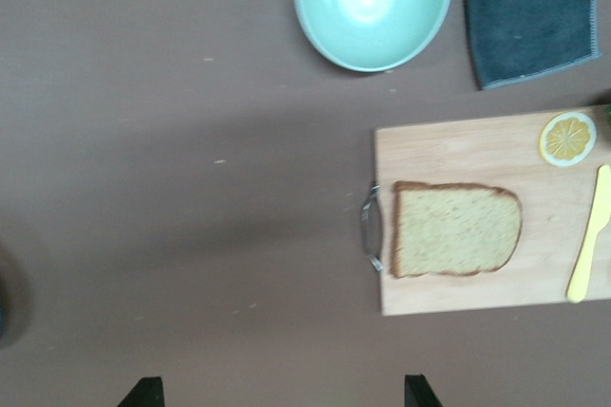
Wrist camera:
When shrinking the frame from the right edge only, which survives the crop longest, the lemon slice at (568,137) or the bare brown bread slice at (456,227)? the bare brown bread slice
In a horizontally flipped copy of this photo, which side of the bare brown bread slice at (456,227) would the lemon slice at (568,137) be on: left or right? left
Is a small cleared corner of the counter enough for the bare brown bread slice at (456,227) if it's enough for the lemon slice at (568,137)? no
